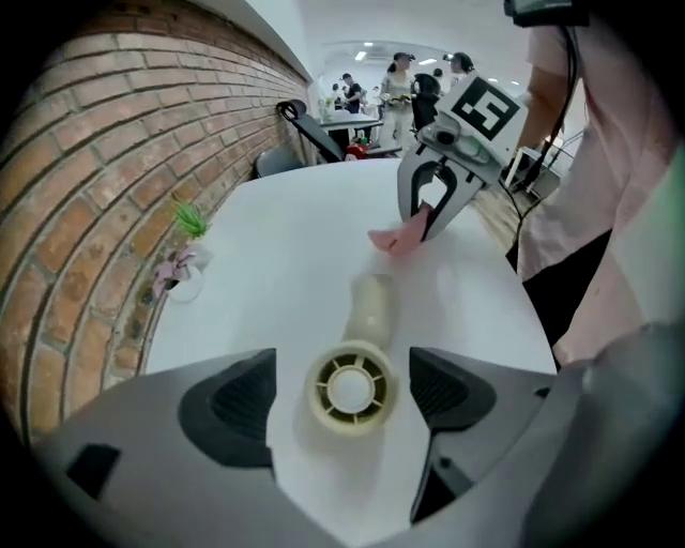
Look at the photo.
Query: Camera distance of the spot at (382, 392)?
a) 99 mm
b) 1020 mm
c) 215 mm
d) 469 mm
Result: a
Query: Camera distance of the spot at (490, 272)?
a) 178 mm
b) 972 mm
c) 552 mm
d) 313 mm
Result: a
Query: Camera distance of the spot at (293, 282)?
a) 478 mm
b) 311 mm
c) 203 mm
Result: c
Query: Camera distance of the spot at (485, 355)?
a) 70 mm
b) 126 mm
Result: b
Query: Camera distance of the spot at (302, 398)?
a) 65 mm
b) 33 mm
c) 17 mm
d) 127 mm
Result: d
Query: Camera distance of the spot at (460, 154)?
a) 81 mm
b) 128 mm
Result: b
